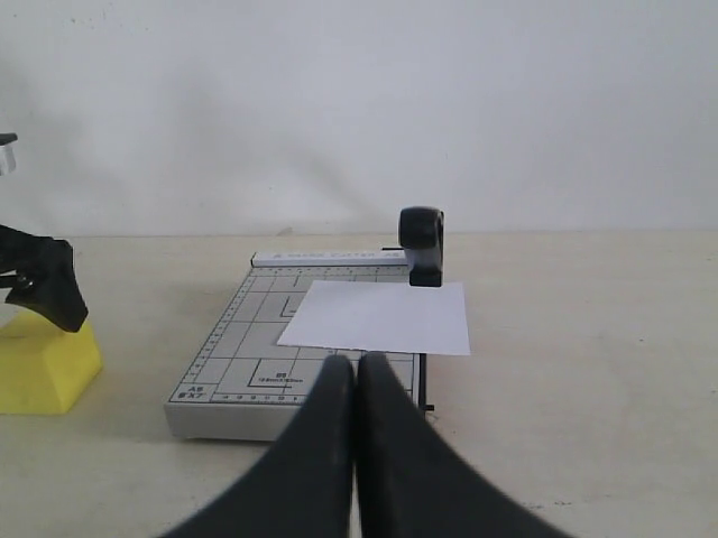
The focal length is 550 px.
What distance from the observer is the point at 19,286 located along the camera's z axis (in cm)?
39.9

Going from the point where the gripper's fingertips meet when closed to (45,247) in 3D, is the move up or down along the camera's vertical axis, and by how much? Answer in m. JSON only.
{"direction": "up", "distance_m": 0.031}

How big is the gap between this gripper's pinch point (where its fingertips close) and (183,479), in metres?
0.303

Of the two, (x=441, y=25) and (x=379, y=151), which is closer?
(x=441, y=25)

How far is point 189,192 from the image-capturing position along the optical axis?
72.1cm

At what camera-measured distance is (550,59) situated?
0.588 meters

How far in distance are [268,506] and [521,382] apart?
39.8 centimetres

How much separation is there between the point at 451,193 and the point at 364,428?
596 mm

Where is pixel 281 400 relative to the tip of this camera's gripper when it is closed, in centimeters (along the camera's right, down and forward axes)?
(-5.2, 7.4, 25.9)

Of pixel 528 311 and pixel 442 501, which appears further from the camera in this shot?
pixel 528 311

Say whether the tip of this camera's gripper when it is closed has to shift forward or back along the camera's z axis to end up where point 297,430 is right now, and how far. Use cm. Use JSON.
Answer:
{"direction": "back", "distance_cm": 3.5}

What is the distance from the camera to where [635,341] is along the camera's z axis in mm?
467

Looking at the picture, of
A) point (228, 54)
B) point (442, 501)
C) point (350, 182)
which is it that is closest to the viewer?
point (442, 501)

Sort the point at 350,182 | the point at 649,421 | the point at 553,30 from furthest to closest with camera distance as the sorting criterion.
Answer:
1. the point at 350,182
2. the point at 553,30
3. the point at 649,421

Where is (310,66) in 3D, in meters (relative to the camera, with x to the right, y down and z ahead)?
(-0.053, -0.202, 0.626)

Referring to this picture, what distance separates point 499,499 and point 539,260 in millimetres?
570

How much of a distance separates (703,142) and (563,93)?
16.1 centimetres

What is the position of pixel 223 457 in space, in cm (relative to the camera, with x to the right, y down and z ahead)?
(-9.3, 14.7, 38.6)

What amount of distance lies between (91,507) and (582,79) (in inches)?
23.01

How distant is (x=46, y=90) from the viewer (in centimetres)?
68.4

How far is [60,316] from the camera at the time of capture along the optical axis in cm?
41.9

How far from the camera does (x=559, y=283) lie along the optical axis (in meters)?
0.561

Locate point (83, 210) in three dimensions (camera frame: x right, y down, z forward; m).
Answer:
(-0.371, -0.048, 0.755)

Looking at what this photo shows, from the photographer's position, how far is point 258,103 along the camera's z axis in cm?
65.4

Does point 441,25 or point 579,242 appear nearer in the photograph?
point 441,25

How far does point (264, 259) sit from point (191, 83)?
0.802 ft

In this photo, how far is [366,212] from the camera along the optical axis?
0.697m
